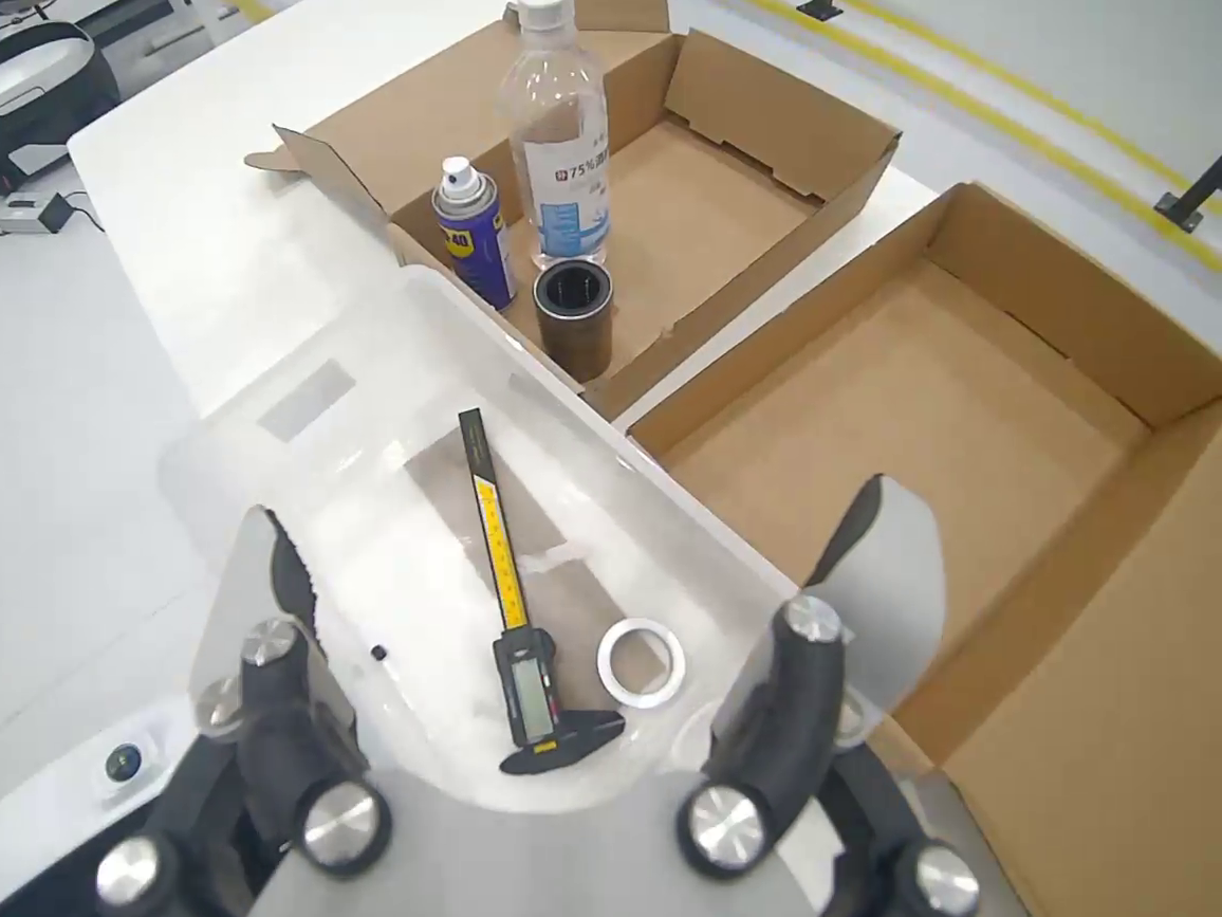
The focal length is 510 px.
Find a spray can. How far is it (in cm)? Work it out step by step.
Location: (467, 208)
Edges: (446, 239), (505, 226)
Size in pixels = √((505 − 446)² + (239 − 226)²) = 60 px
Real size ≈ 4.1 cm
Depth = focal length × real size / size in pixels = 510 × 4.1 / 60 = 34.9 cm
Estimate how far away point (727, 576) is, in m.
0.246
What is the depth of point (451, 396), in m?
0.380
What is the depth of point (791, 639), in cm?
7.7
